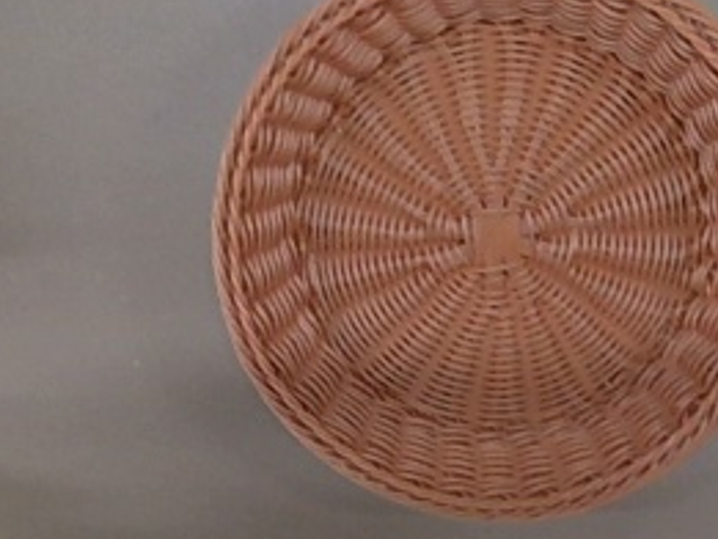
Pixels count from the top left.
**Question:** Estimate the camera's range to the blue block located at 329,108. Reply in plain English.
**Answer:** I can't see the blue block here.

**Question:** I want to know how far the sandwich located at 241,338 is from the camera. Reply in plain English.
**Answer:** I'd need a view that shows the sandwich, and this one doesn't.

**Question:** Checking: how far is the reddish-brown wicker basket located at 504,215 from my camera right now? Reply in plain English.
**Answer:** Estimated at 58.2 cm.

